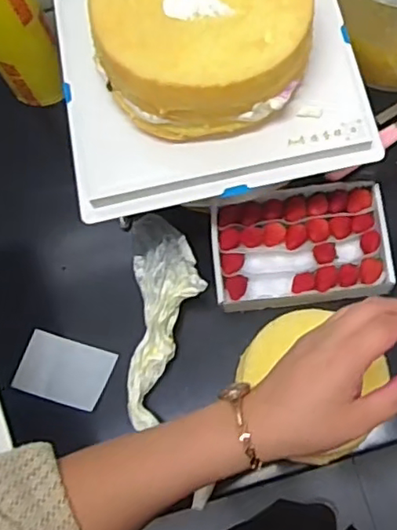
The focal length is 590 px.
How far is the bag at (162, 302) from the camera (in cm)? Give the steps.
Edges: (156, 214), (152, 427)
True size ~ 23.0 cm
Size in the image = sqrt((156 - 152)**2 + (427 - 214)**2) = 213 px
Distance from the camera = focal length * true size / size in the image = 590 * 23.0 / 213 = 63.7 cm
